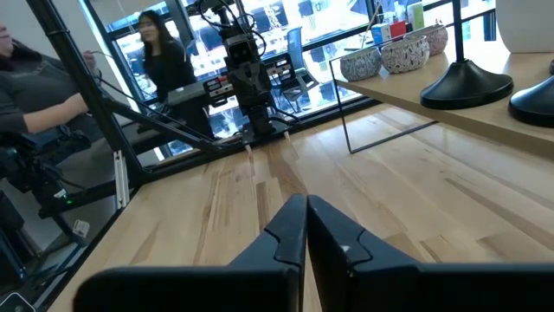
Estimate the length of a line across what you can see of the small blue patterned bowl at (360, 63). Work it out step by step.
Physical size ≈ 6.2 cm
Edges: (341, 72), (380, 58)
Size in the image = √((380 - 341)² + (72 - 58)²) = 41 px
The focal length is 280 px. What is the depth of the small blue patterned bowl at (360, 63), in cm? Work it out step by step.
Distance from the camera = focal length × physical size / size in the image = 280 × 6.2 / 41 = 42.3 cm
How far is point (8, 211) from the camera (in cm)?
241.0
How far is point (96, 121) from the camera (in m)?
0.700
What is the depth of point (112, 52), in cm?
374.6
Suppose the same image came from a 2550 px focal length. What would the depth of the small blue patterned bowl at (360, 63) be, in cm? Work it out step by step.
Distance from the camera = focal length × physical size / size in the image = 2550 × 6.2 / 41 = 385.6 cm
